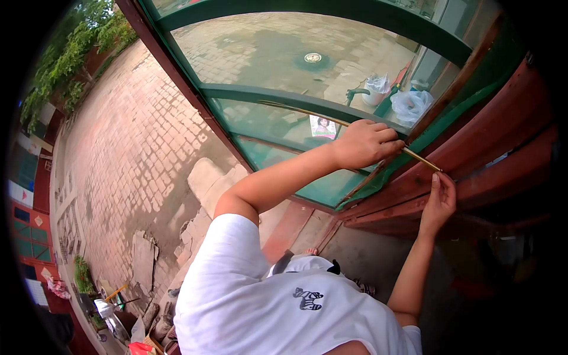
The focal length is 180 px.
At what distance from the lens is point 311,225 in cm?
150.1

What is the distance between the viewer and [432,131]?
20.7cm

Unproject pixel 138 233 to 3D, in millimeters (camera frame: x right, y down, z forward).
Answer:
(-2308, 782, 2059)

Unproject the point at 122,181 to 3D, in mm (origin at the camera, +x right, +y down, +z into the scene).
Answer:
(-3150, -51, 2452)

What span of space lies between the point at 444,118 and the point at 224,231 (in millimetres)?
361

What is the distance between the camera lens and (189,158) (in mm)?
2207

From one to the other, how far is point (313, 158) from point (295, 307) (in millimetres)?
238

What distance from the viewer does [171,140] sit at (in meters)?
2.381

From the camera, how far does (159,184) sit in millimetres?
2212

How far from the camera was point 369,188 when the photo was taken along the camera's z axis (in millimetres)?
552

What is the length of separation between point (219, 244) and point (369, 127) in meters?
0.289

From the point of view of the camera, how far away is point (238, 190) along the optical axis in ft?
1.037

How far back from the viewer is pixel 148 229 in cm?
205.2

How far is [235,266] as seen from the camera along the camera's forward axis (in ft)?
0.661

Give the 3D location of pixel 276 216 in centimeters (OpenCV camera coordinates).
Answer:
(-8.3, 28.8, 160.5)
